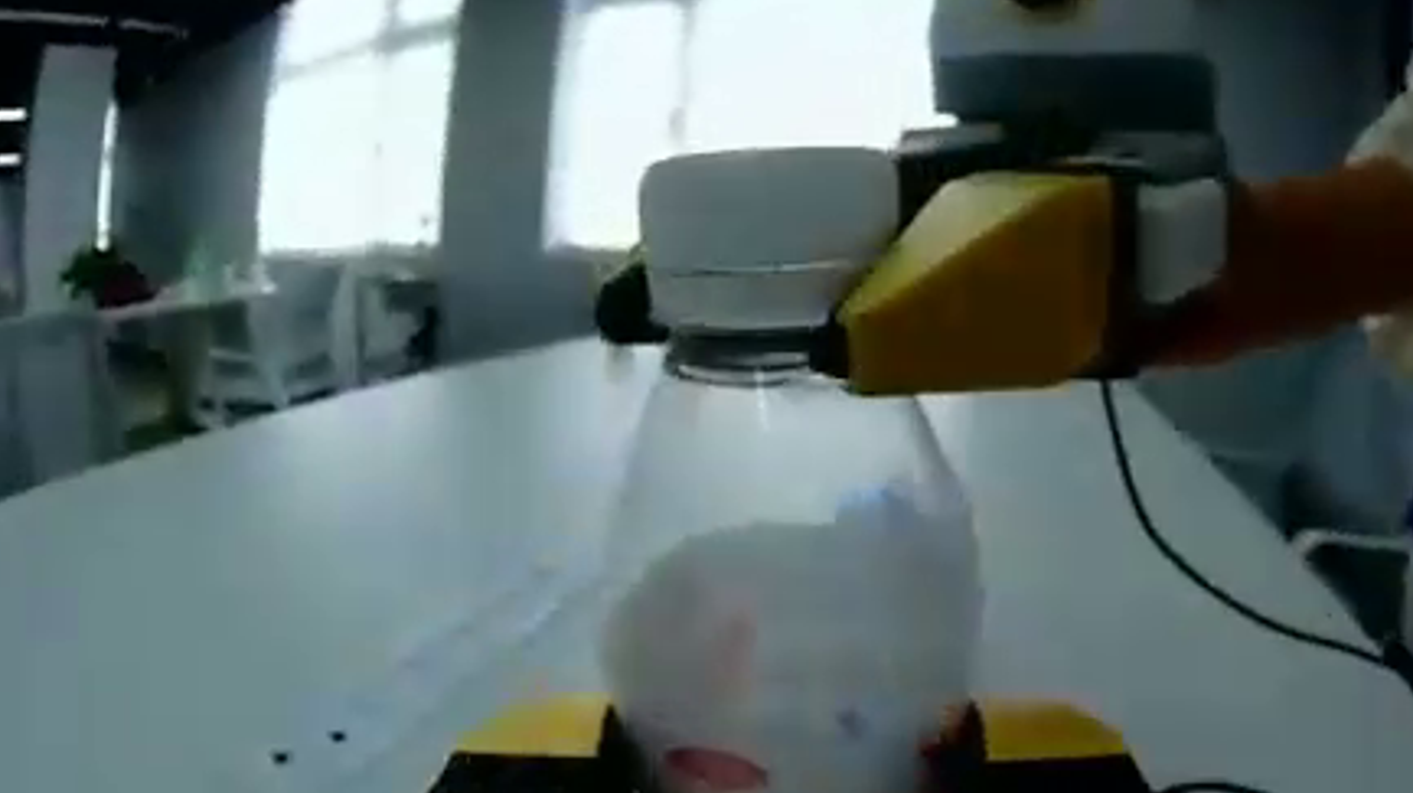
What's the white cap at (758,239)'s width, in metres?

~0.019 m.

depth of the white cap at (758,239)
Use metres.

~0.069 m.

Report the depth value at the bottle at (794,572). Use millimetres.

~77 mm.

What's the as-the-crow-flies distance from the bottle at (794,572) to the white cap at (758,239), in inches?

~1.4 in.

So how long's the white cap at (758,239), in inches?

~1.0 in.

